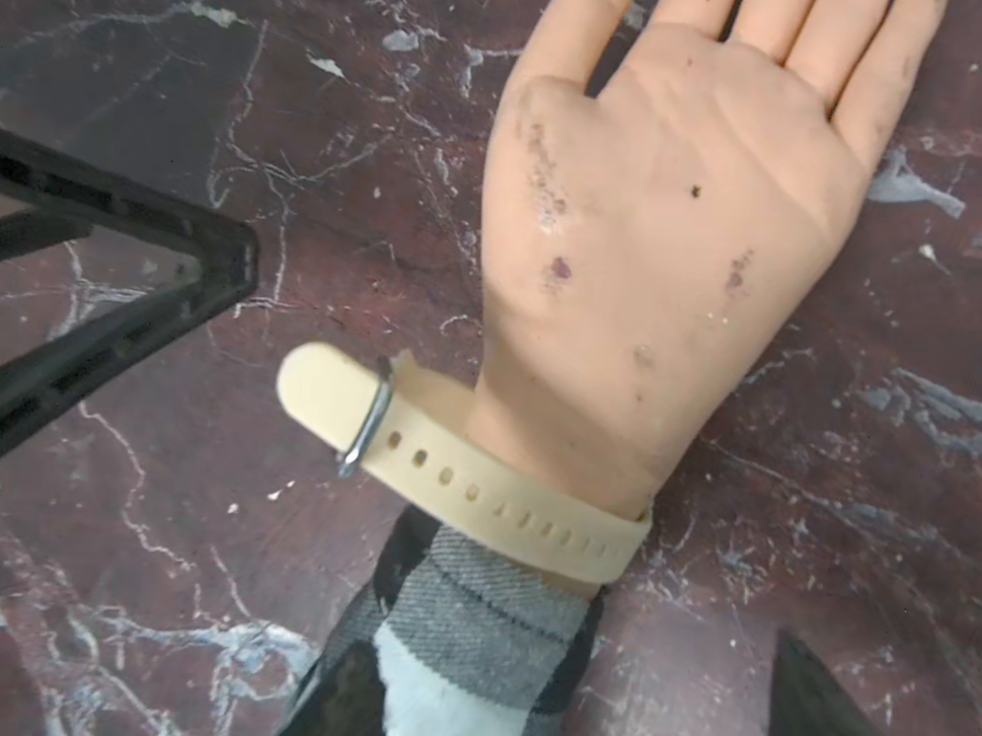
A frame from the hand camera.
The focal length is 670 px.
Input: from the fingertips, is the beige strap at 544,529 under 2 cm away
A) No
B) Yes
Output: A
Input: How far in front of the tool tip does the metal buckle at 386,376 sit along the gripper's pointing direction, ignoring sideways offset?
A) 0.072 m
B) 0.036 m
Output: B
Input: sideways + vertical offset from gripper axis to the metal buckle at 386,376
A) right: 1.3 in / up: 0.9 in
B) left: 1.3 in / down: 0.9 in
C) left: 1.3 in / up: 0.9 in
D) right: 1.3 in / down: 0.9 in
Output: C
